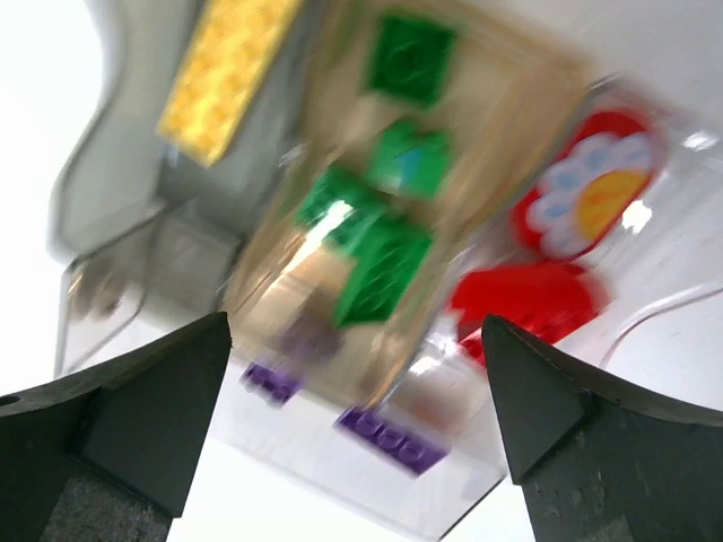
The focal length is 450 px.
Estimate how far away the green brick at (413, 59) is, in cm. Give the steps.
True span ≈ 3.2 cm
Opposite edges: (375, 49), (448, 68)
Span in the image = √((448 − 375)² + (68 − 49)²) = 75 px
Distance = focal length × true span ÷ span in the image = 450 × 3.2 ÷ 75 = 19.2 cm
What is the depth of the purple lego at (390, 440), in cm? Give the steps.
True span ≈ 6.6 cm
Opposite edges: (342, 416), (434, 463)
Span in the image = √((434 − 342)² + (463 − 416)²) = 103 px
Distance = focal length × true span ÷ span in the image = 450 × 6.6 ÷ 103 = 28.8 cm
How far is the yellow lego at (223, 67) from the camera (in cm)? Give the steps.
True span ≈ 3.5 cm
Opposite edges: (189, 50), (257, 85)
Span in the image = √((257 − 189)² + (85 − 50)²) = 76 px
Distance = focal length × true span ÷ span in the image = 450 × 3.5 ÷ 76 = 20.7 cm
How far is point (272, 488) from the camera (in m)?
0.349
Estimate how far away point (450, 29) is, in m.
0.174
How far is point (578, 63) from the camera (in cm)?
18.9
